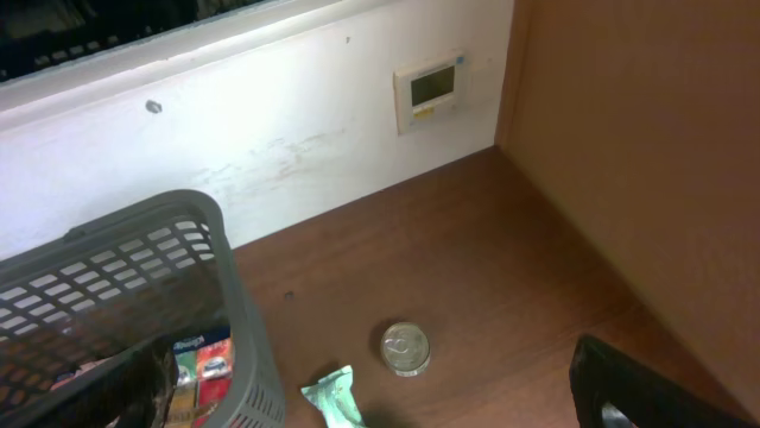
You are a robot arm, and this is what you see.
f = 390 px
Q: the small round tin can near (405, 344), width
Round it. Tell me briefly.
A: The width of the small round tin can near (405, 344) is 0.07 m.
